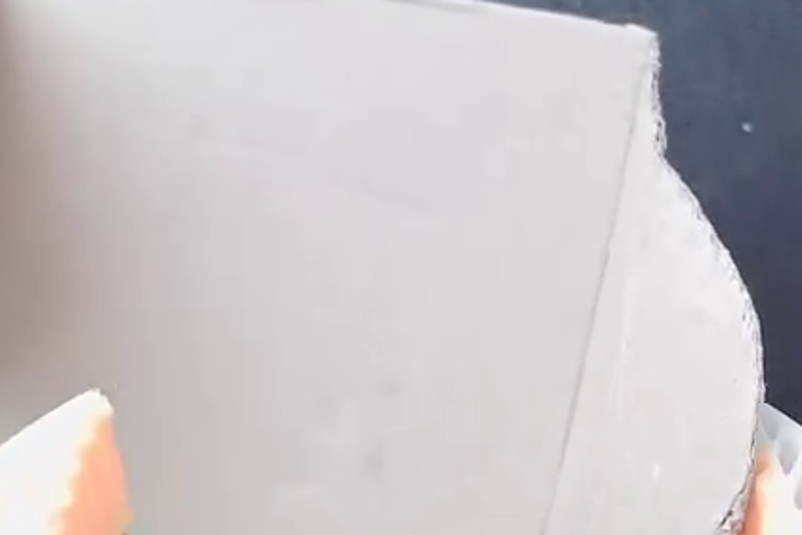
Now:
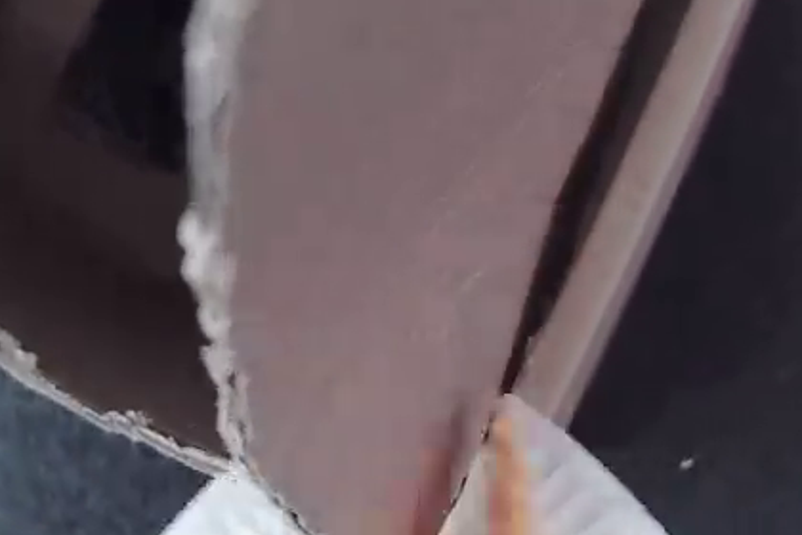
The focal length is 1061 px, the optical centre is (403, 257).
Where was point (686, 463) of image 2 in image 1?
out of view
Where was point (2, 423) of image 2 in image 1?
out of view
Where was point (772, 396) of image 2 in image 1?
out of view
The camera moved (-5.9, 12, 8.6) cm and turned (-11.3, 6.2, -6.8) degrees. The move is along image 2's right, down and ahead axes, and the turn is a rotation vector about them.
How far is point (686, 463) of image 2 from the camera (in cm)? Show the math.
Match in image 1: out of view, so can't triangulate
Depth by eye ≈ 20.3 cm
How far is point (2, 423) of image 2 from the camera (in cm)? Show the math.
Match in image 1: out of view, so can't triangulate
Depth by eye ≈ 24.1 cm
